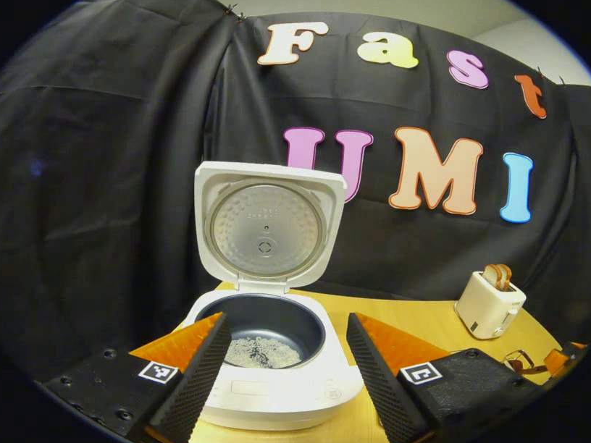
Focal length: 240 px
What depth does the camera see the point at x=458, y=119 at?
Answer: 54.5 cm
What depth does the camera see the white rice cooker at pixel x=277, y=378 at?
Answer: 18.4 cm
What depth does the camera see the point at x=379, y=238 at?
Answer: 71.3 cm
